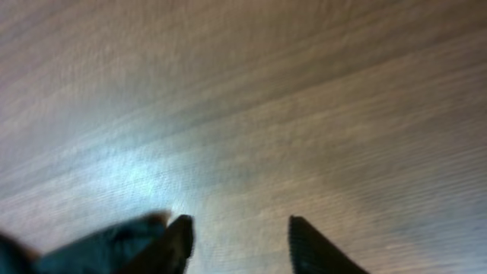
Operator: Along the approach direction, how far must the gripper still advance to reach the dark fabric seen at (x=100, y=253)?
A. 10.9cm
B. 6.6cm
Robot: B.
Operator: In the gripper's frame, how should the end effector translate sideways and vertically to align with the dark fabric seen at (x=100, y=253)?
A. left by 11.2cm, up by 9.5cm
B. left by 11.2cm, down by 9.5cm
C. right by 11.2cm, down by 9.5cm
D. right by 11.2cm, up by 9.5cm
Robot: B.
